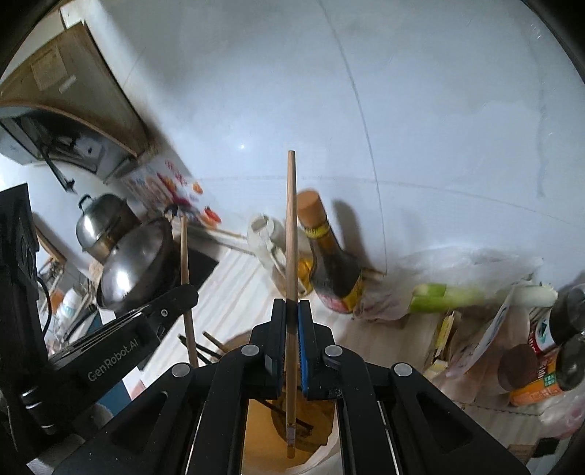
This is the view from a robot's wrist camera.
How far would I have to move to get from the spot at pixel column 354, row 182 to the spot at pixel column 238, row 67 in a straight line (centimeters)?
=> 18.8 cm
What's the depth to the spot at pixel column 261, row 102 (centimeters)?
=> 21.4 cm
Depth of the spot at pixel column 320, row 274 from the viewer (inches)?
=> 12.7 in
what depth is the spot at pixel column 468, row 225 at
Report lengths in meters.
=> 0.190 m
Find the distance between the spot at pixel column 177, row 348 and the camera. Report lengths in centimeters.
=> 46.6 cm
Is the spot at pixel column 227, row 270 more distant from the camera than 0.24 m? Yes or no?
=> yes
